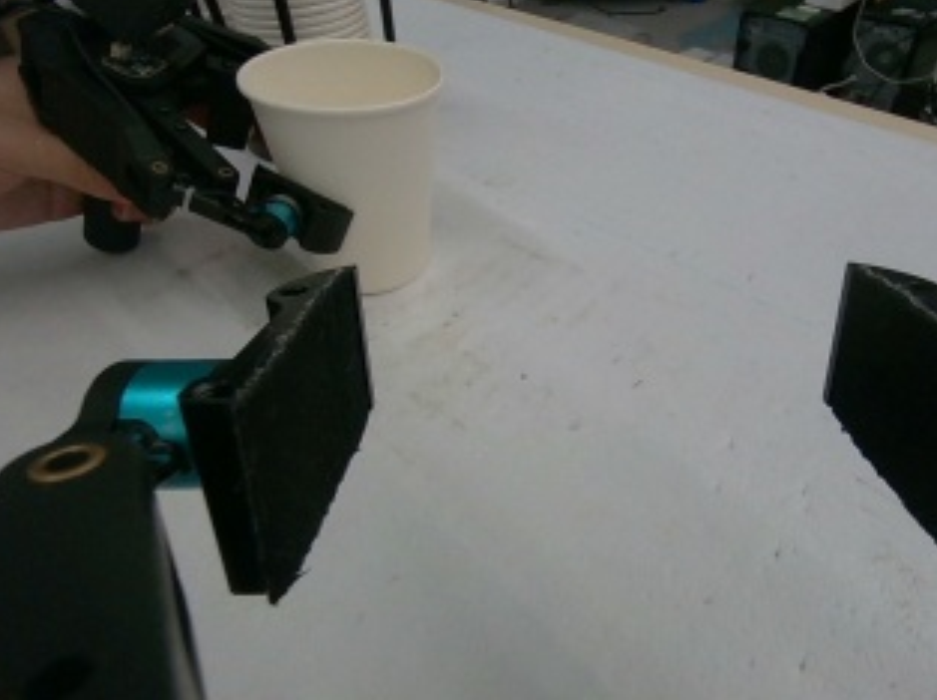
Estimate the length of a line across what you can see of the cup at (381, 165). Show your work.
True size: about 10.2 cm
Edges: (319, 40), (427, 256)
Size in pixels = sqrt((427 - 319)^2 + (256 - 40)^2) = 241 px
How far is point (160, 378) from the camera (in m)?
0.083
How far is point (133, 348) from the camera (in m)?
0.273
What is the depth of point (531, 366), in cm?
26.1
